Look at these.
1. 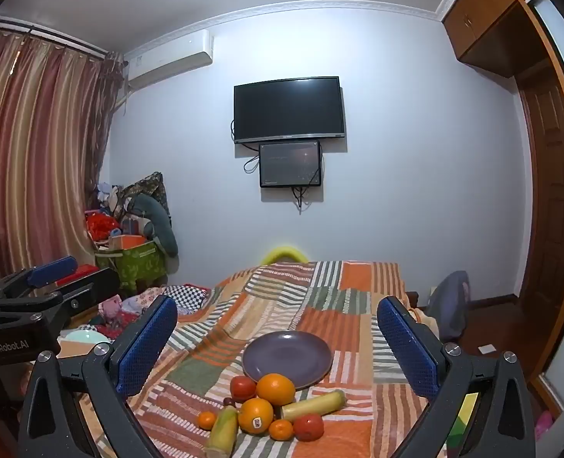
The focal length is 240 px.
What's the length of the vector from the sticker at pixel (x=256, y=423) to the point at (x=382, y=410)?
About 21.3 cm.
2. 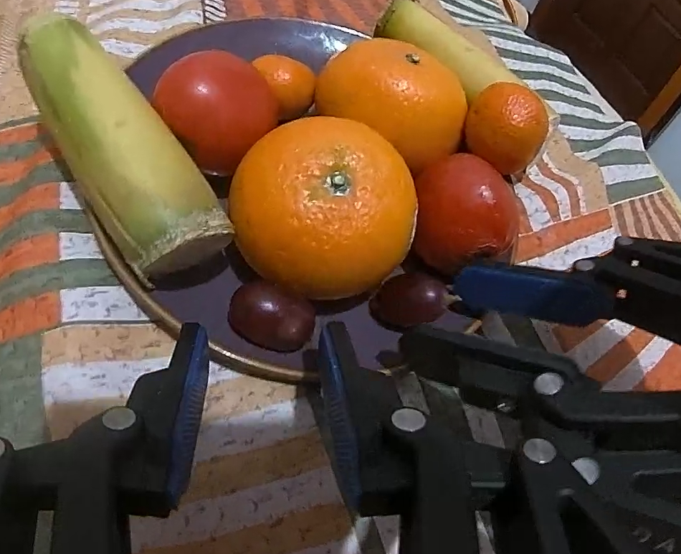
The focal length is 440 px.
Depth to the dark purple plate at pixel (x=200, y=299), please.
About 14.0 cm.
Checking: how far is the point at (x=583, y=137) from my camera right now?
About 28.4 cm.
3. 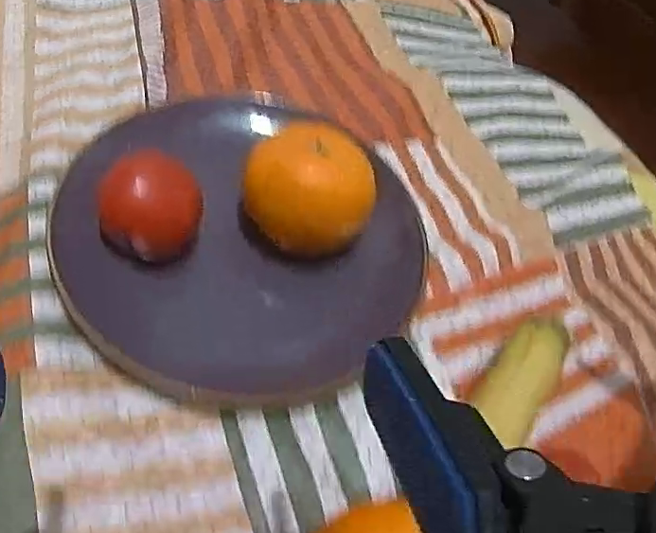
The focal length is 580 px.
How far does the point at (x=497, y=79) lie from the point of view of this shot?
About 45.8 cm.
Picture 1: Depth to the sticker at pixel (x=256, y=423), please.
About 26.2 cm.
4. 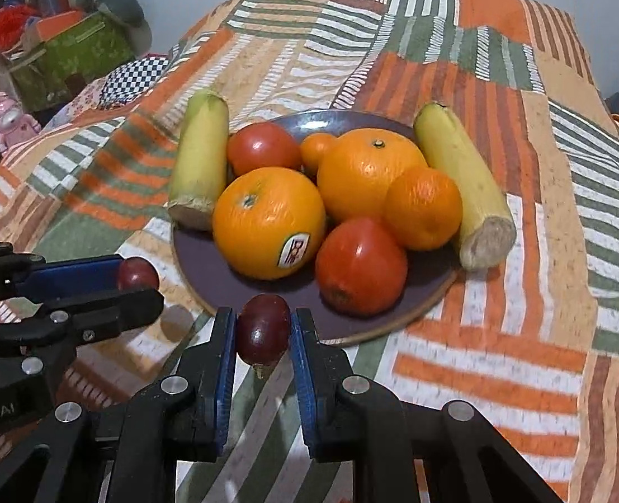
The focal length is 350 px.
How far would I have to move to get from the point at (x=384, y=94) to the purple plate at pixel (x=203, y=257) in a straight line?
About 22.3 cm.
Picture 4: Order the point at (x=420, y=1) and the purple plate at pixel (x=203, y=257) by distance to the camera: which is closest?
The purple plate at pixel (x=203, y=257).
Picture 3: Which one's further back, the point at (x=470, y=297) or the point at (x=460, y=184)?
The point at (x=460, y=184).
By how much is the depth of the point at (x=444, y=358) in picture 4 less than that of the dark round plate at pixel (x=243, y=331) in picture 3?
11.5 cm.
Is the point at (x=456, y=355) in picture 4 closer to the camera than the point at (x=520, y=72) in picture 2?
Yes.
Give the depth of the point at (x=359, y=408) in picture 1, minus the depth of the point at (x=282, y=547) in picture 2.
19.3 cm.
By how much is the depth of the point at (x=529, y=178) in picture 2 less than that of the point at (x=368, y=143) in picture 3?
13.3 cm.
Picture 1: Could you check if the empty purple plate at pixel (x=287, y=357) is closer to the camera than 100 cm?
Yes.
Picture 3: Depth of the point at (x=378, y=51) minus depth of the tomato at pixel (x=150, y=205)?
About 19.1 cm.
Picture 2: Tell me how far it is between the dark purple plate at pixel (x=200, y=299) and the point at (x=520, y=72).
About 29.9 cm.
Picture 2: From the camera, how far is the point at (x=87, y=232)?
About 13.8 cm.
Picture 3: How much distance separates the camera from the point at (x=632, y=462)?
About 27.0 cm.
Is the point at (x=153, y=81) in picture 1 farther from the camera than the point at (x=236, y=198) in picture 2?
Yes.
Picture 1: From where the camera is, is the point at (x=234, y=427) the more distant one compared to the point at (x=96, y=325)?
No.
